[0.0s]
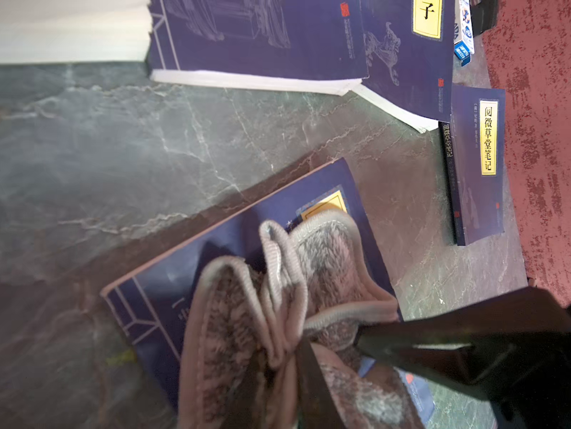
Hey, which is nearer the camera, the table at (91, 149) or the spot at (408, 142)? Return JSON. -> {"answer": "table at (91, 149)"}
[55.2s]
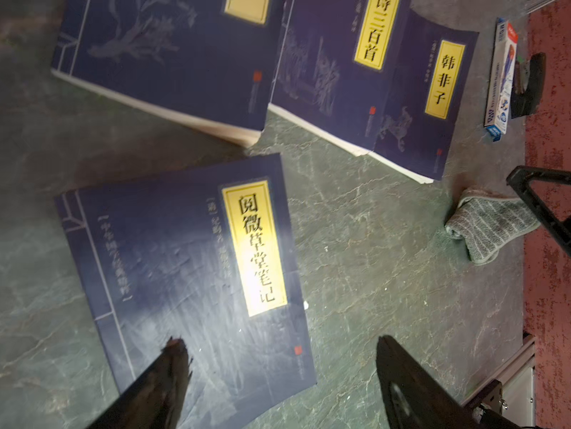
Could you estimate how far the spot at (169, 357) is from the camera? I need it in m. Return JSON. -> {"answer_m": 0.082}
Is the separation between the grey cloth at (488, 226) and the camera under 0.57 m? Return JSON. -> {"answer": true}
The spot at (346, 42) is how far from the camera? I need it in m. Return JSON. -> {"answer_m": 0.244}
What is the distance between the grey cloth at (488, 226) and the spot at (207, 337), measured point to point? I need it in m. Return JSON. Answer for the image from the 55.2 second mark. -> {"answer_m": 0.414}
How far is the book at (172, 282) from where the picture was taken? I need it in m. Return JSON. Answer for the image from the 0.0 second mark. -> {"answer_m": 0.092}
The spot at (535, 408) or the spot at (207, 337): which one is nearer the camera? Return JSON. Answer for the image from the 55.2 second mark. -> {"answer": "spot at (207, 337)"}
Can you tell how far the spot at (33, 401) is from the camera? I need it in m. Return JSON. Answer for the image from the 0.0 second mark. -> {"answer_m": 0.072}
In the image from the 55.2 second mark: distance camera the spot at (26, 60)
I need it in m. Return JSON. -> {"answer_m": 0.139}
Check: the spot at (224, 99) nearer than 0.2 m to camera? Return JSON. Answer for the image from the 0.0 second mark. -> {"answer": true}
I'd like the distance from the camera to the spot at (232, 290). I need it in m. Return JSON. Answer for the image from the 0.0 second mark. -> {"answer_m": 0.101}
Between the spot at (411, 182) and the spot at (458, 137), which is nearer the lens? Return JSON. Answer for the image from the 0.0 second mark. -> {"answer": "spot at (411, 182)"}
